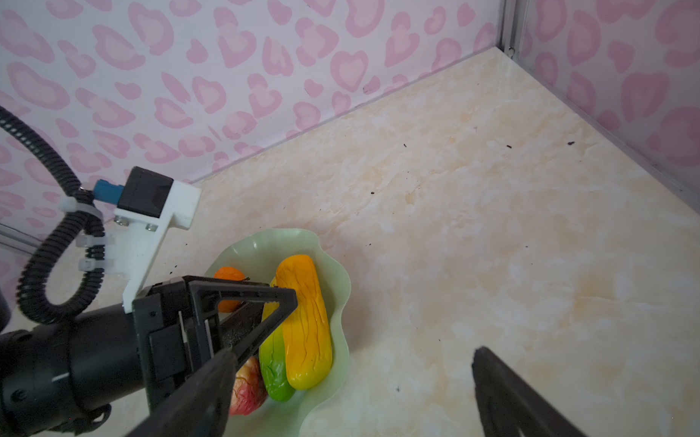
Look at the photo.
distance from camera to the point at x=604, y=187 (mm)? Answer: 281 mm
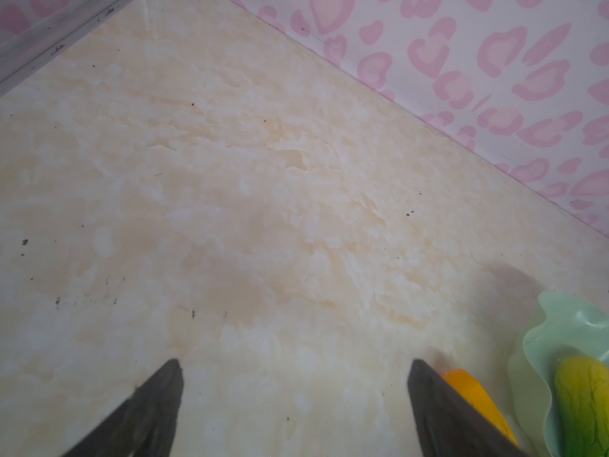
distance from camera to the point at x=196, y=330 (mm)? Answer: 211 mm
